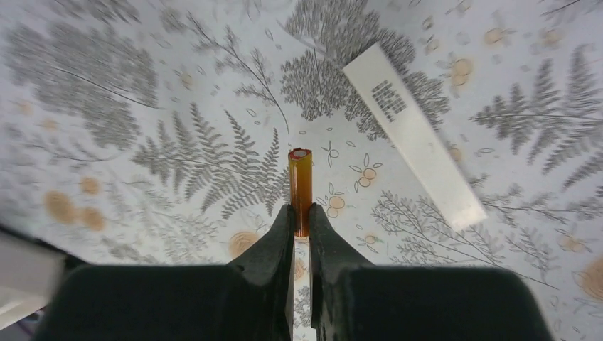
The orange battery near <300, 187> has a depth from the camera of 14.8 centimetres.
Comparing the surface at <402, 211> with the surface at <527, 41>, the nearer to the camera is the surface at <527, 41>.
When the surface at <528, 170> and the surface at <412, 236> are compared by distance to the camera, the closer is the surface at <528, 170>.
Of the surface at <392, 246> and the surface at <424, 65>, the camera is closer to the surface at <424, 65>.
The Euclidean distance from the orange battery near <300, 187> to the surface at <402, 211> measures 12.7 centimetres.
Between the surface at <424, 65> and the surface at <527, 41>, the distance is 6.1 centimetres.
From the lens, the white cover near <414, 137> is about 21.8 centimetres away.
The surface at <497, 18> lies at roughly 18.9 centimetres from the camera.
